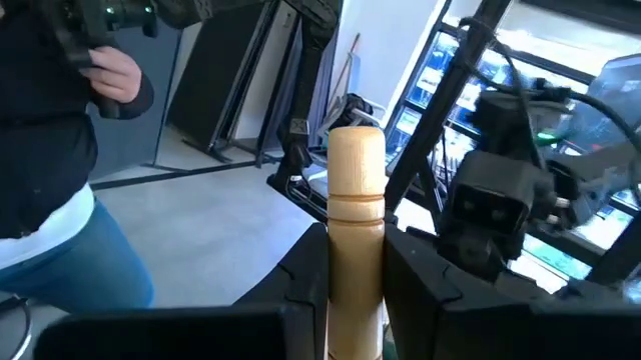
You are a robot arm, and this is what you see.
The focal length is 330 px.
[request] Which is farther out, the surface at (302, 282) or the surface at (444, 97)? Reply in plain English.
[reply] I think the surface at (444, 97).
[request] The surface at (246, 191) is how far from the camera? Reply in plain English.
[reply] About 2374 millimeters from the camera.
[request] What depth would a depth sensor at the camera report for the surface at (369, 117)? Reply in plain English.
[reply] 2511 millimeters or so.
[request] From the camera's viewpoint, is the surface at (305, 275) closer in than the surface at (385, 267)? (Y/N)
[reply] Y
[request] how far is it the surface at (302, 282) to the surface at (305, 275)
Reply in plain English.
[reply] My estimate is 3 millimeters.
